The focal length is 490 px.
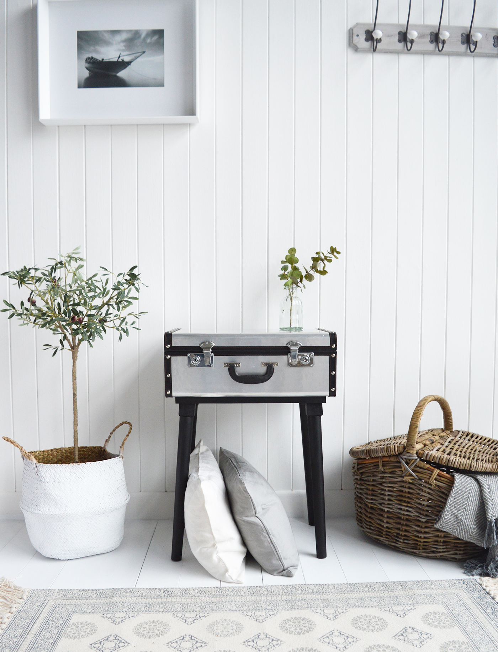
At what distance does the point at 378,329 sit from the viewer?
2.01 metres

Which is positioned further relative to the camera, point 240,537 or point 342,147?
point 342,147

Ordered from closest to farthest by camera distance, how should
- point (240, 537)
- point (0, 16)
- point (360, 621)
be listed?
1. point (360, 621)
2. point (240, 537)
3. point (0, 16)

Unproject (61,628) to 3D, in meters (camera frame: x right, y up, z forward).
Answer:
(-0.49, -0.79, 1.26)

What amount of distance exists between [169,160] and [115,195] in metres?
0.26

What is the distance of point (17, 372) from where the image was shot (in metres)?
1.97

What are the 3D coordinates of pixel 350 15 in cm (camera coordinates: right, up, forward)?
(41, 124, 194)

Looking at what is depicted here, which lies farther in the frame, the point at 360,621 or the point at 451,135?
the point at 451,135

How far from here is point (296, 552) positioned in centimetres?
156

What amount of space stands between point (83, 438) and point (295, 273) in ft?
3.59

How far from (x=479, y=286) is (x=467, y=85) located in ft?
2.71

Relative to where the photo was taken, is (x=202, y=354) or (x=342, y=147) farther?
(x=342, y=147)

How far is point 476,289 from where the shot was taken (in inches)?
79.6

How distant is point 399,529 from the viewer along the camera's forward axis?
1.66m

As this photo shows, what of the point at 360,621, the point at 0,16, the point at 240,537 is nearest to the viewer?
the point at 360,621

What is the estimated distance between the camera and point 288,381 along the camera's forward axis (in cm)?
158

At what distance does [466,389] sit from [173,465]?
1.26 metres

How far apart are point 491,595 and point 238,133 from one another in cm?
181

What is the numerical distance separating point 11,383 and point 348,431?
1.40m

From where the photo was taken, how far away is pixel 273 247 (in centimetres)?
198

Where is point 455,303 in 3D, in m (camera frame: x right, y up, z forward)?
(0.86, 0.09, 2.02)

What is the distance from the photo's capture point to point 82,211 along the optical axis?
196cm

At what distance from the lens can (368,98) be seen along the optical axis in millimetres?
1966
